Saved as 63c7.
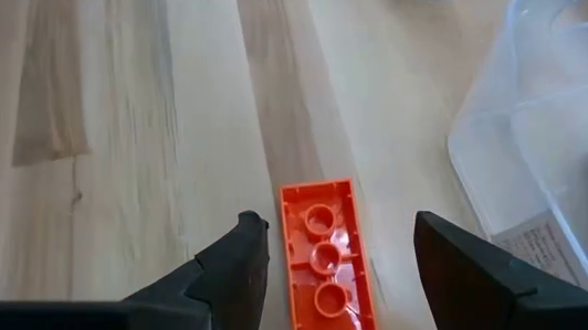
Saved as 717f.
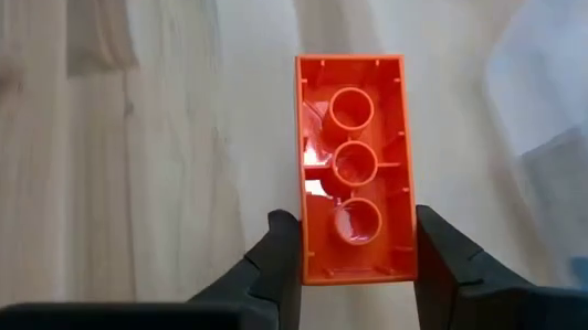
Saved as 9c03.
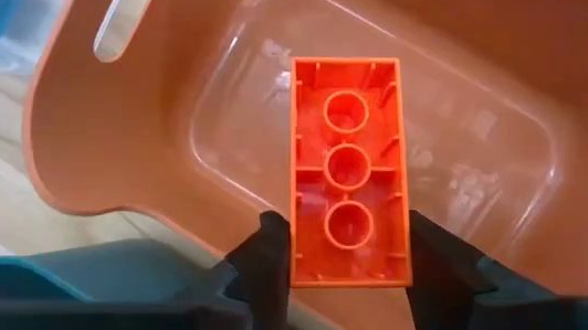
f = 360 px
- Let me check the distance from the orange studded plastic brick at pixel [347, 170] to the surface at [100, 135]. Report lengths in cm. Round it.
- 10 cm.
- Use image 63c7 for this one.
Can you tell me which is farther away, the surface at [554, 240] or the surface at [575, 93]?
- The surface at [575, 93].
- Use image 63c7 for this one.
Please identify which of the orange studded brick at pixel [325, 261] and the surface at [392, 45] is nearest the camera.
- The orange studded brick at pixel [325, 261].
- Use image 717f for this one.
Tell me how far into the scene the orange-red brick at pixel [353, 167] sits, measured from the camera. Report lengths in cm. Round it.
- 10 cm.
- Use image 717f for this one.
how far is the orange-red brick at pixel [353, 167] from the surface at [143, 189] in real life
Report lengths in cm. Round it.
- 13 cm.
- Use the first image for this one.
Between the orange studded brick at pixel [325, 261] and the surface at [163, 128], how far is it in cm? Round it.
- 11 cm.
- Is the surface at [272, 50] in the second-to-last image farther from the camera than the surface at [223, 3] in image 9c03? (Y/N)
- Y.
